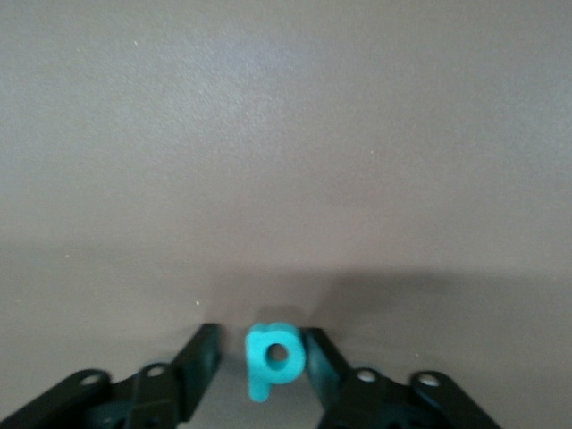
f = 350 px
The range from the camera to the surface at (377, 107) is 0.14 meters.
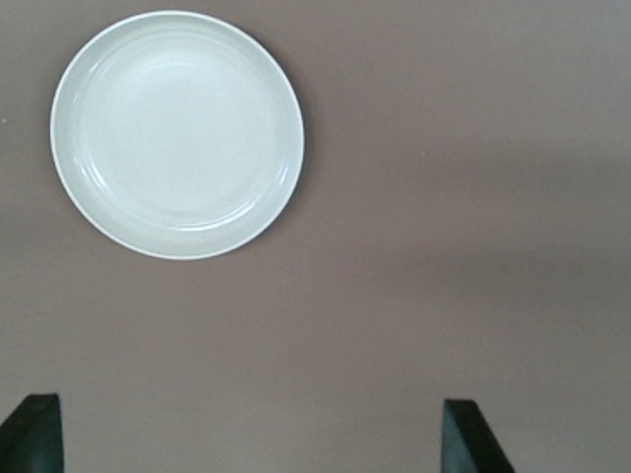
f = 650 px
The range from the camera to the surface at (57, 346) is 0.59 meters.
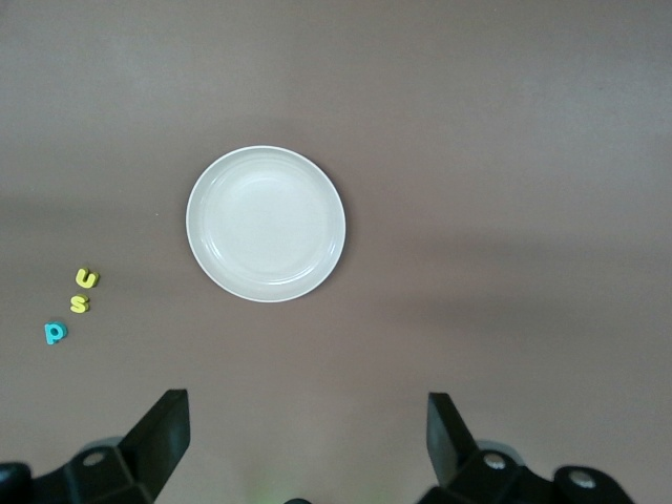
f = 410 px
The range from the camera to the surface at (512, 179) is 0.51 meters.
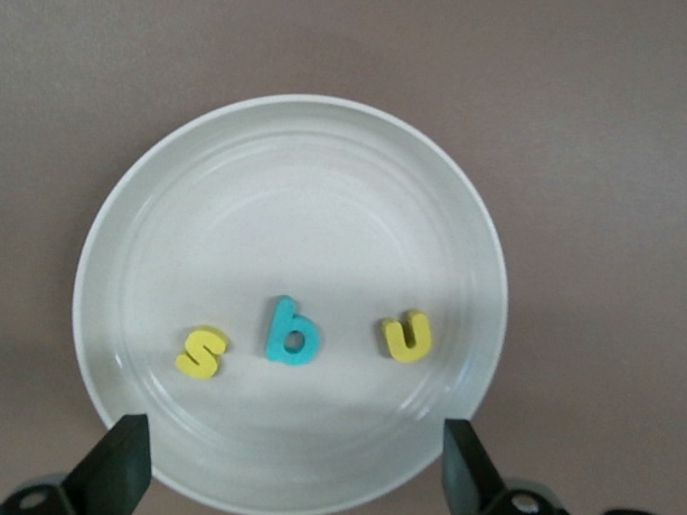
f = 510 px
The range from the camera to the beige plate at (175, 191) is 0.22 meters.
